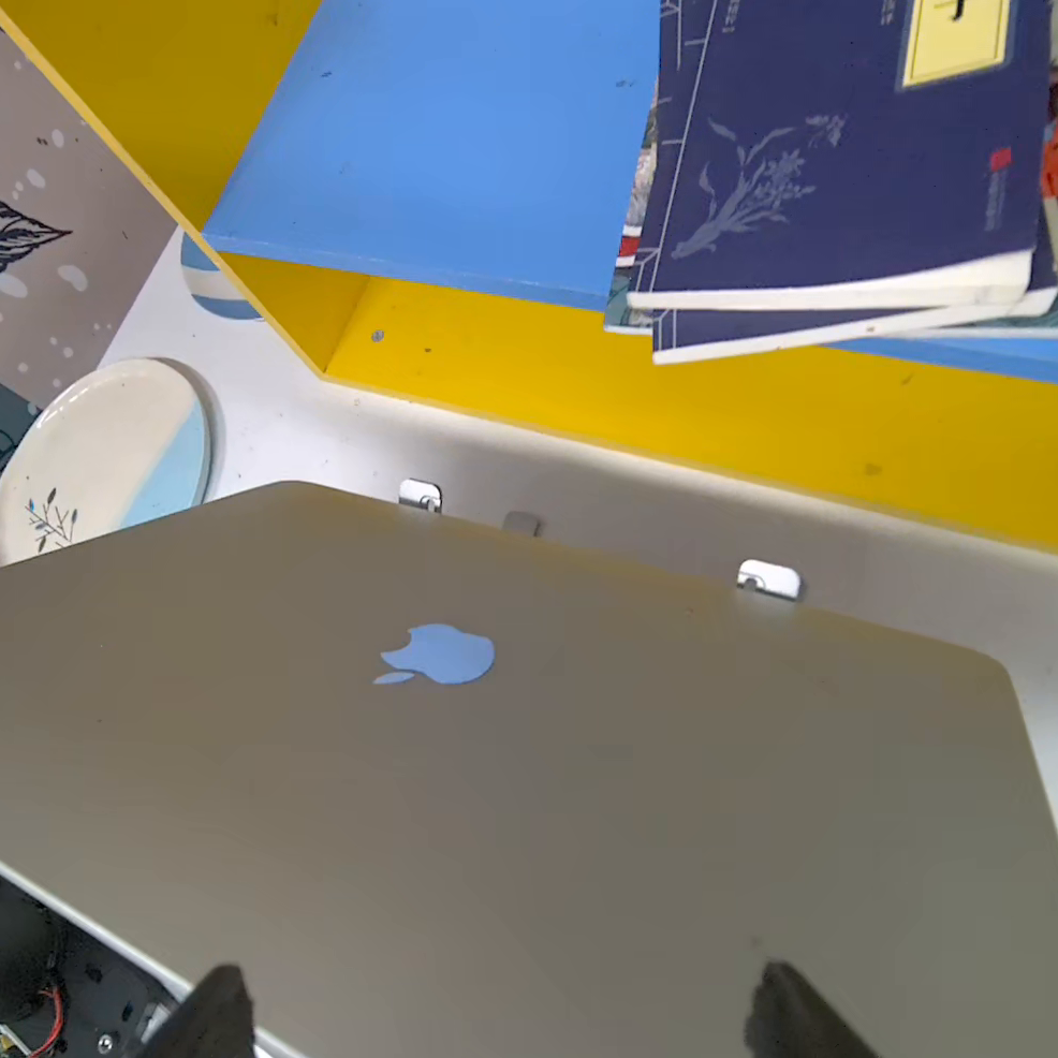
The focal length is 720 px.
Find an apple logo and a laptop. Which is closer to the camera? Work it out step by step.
Apple logo: at (442, 655), depth ≈ 21.1 cm
Laptop: at (456, 770), depth ≈ 16.5 cm
Depths: 16.5 < 21.1
Closer: laptop
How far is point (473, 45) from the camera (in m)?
0.39
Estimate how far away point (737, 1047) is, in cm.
11.0
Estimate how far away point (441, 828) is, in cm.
14.9
